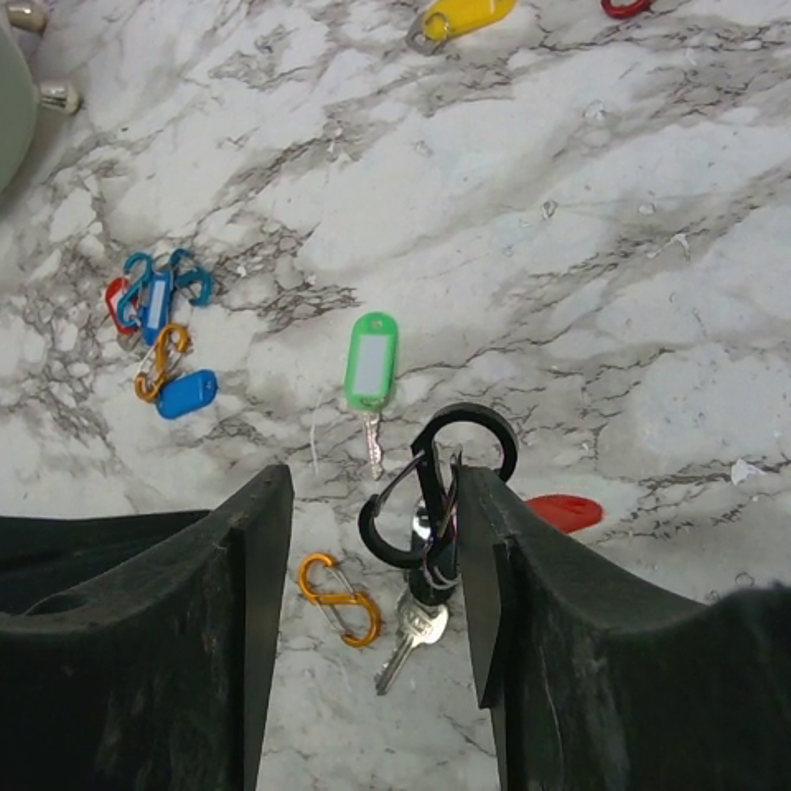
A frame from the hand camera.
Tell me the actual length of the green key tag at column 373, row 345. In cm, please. It's about 4.9 cm long.
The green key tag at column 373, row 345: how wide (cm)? About 2.4 cm.
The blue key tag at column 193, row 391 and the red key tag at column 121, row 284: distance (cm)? 11.4 cm
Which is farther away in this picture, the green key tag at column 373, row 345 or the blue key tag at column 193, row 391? Probably the blue key tag.
